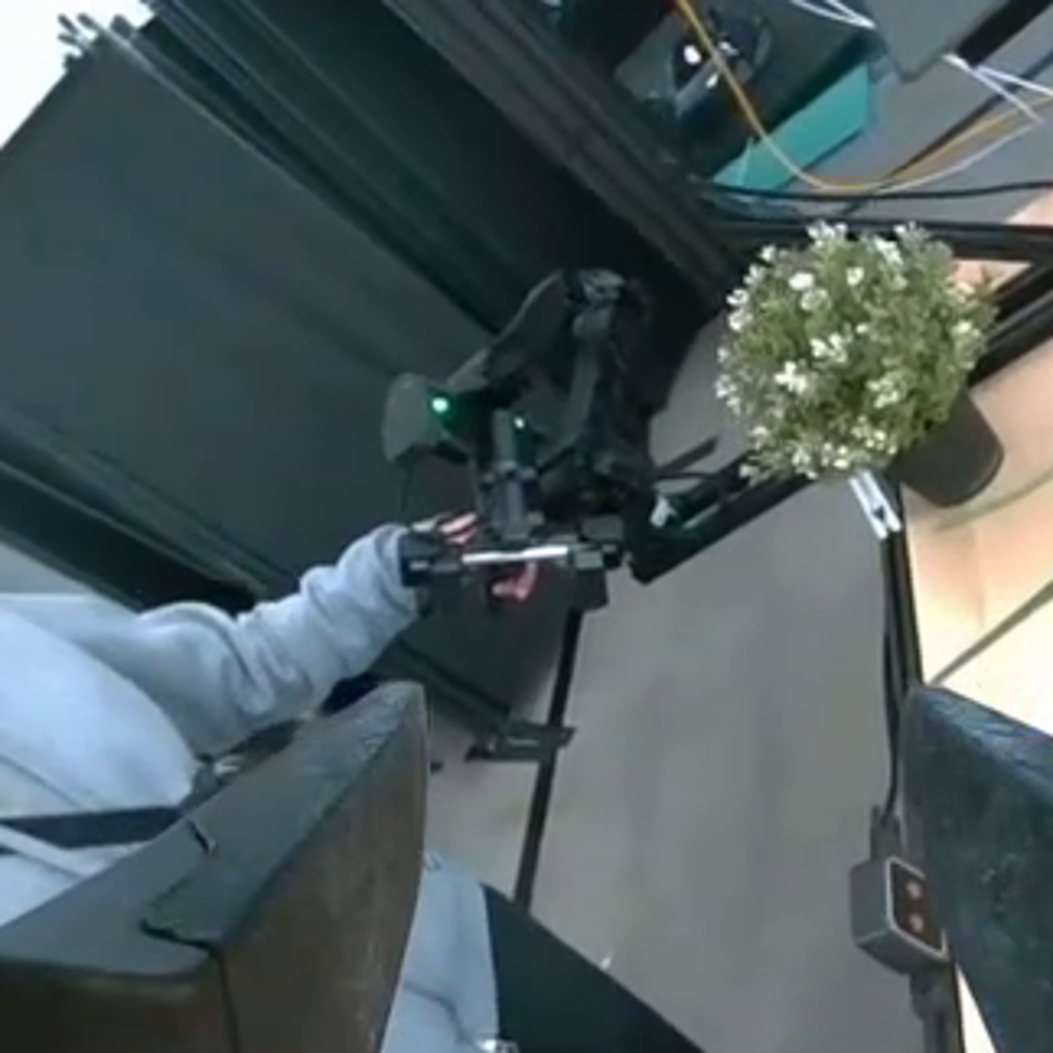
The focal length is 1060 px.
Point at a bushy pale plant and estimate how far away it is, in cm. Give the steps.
Position in the image: (849, 347)
Edge pixels: (722, 342), (975, 362)
Apparent size = √((975 - 722)² + (362 - 342)²) = 254 px
Actual size ≈ 16.4 cm
Depth = focal length × actual size / apparent size = 1060 × 16.4 / 254 = 68.4 cm
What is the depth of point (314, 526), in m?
2.590
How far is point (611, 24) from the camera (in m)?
3.545
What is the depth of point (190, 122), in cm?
252.0
